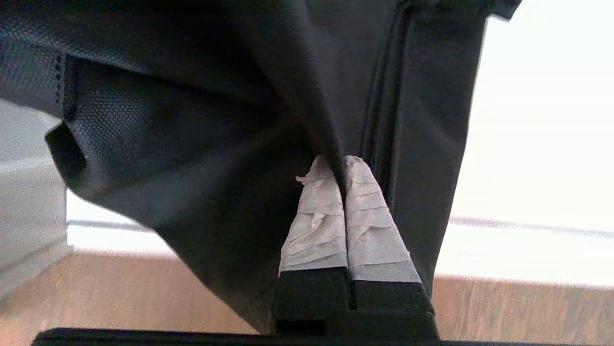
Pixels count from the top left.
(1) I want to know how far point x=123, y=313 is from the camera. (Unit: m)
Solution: 0.409 m
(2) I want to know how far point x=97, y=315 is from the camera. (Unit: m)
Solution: 0.406 m
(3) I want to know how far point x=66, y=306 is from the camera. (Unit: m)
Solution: 0.394 m
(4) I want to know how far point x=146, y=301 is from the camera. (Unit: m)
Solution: 0.412 m
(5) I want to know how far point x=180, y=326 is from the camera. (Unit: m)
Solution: 0.426 m
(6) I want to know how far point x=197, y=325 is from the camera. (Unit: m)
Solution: 0.431 m
